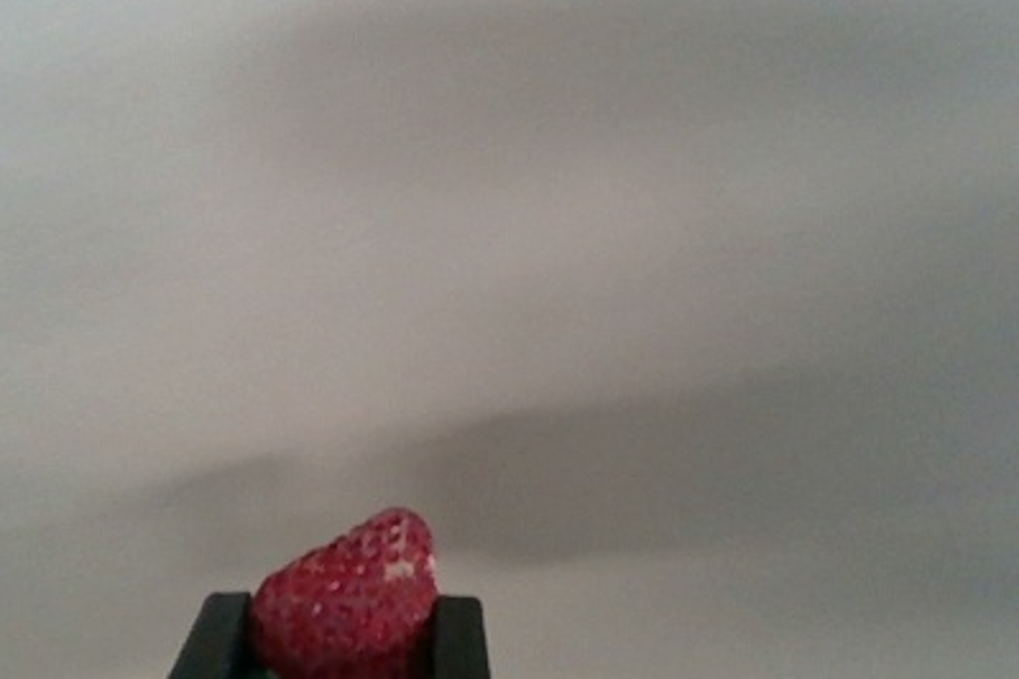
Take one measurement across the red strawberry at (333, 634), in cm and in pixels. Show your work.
Physical size ~ 2.6 cm
Edge pixels: (250, 632), (429, 637)
Size in pixels = sqrt((429 - 250)**2 + (637 - 632)**2) = 179 px
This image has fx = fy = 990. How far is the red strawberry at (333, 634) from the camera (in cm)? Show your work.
Depth = focal length * physical size / size in pixels = 990 * 2.6 / 179 = 14.4 cm
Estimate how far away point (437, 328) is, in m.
0.199
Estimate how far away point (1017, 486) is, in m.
0.207
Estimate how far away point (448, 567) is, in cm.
21.5
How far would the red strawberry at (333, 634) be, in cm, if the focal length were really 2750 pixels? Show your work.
Depth = focal length * physical size / size in pixels = 2750 * 2.6 / 179 = 39.9 cm
